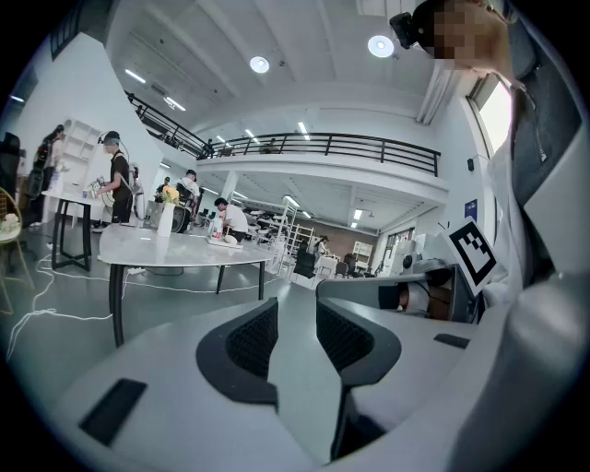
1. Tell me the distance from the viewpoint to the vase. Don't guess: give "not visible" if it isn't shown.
About 0.76 meters
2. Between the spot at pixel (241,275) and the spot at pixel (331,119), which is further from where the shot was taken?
The spot at pixel (331,119)
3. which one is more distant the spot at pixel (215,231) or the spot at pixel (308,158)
The spot at pixel (308,158)
